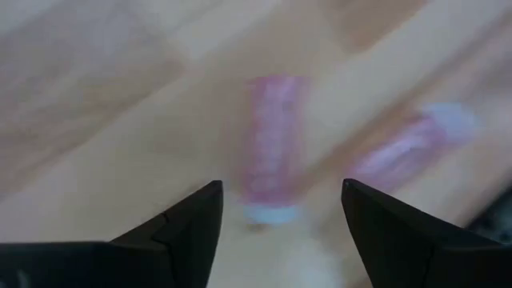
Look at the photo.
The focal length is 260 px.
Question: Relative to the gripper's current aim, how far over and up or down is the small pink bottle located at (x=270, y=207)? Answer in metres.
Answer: left: 0.004, down: 0.021

